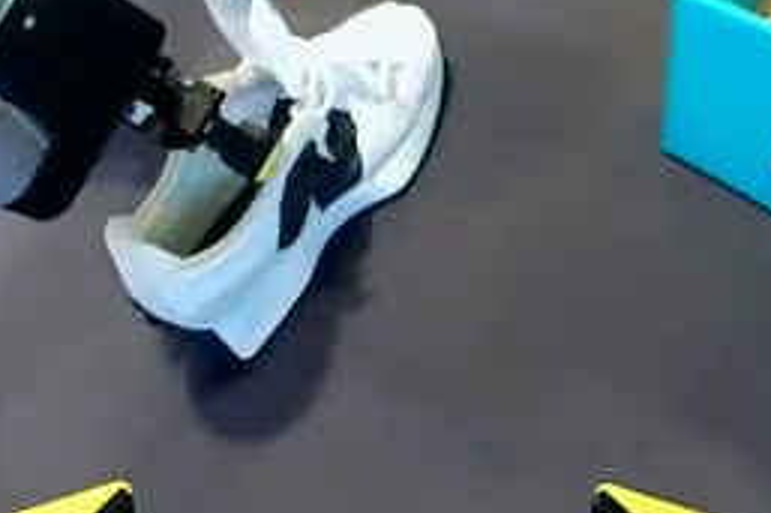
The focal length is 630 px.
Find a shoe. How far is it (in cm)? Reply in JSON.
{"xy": [220, 250], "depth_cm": 35.9}
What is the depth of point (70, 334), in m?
0.480
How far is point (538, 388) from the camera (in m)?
0.347
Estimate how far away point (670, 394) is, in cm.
32.0
